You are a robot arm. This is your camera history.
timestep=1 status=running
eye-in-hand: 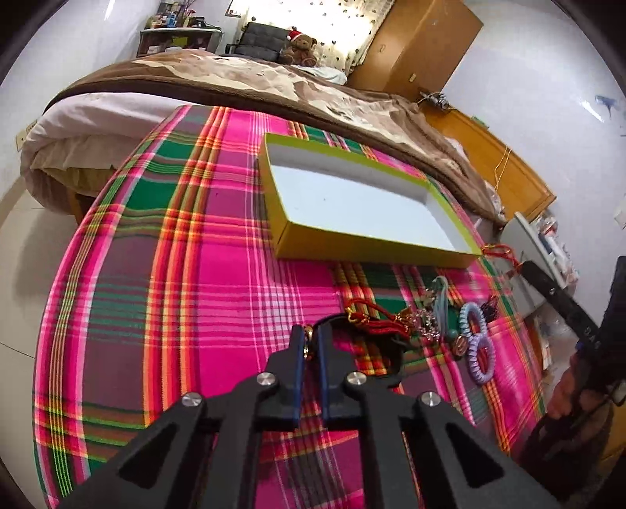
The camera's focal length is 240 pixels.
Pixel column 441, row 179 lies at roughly 63.9 centimeters from the camera.
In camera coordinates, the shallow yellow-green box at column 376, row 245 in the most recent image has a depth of 18.1 centimeters.
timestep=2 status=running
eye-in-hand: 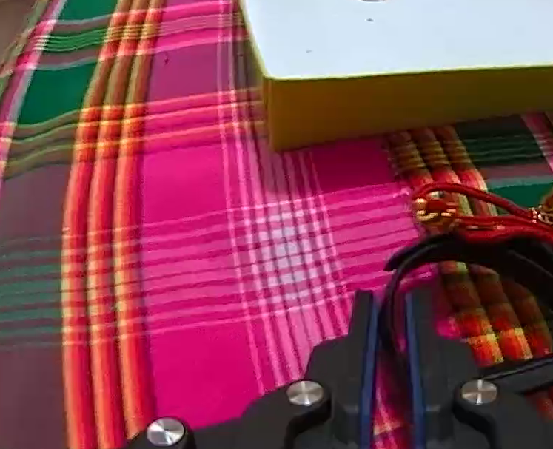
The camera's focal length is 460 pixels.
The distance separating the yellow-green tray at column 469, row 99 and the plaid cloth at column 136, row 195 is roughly 13.4 centimeters.
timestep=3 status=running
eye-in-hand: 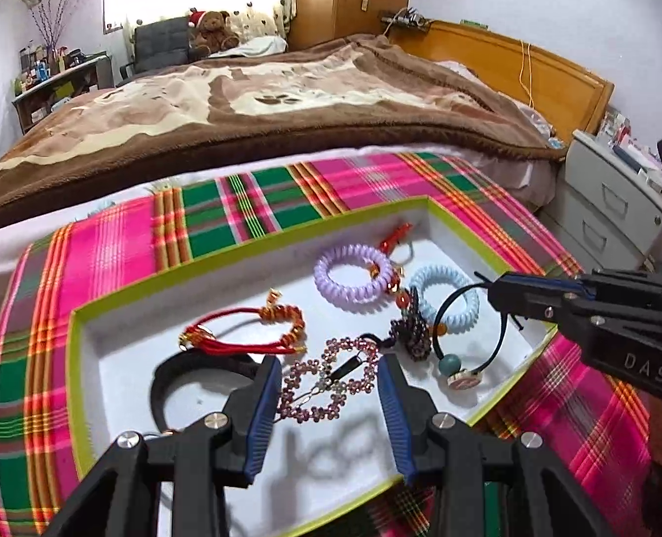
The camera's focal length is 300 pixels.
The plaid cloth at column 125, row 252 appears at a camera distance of 21.3 centimeters.
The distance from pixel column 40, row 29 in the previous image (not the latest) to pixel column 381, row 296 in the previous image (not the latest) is 23.3 centimeters.
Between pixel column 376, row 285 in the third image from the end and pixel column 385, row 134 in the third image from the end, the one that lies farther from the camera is pixel column 385, row 134 in the third image from the end.
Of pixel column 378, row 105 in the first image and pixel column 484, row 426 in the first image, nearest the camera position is pixel column 484, row 426 in the first image.
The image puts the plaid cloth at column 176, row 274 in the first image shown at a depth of 13.1 centimeters.
